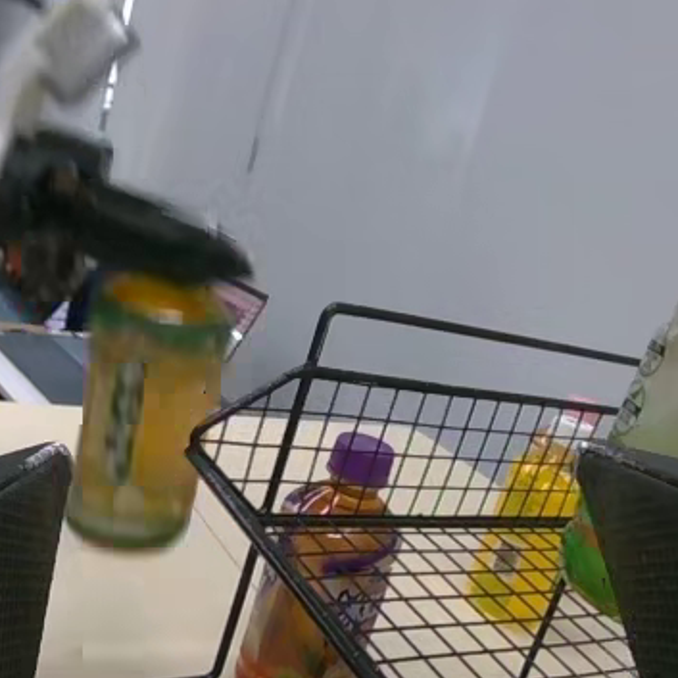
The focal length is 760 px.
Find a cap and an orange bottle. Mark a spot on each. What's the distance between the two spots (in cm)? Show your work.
Cap: pixel (363, 460), depth ~ 35.6 cm
Orange bottle: pixel (287, 657), depth ~ 36.3 cm
Offset in the image plane ~ 10.3 cm
Depth offset = 36.3 - 35.6 = 0.7 cm
Straight-line distance = sqrt(offset in the image plane**2 + depth offset**2) = sqrt(10.3**2 + 0.7**2) = 10.3 cm
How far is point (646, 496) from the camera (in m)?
0.087
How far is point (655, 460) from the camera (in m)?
0.091
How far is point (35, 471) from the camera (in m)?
0.088
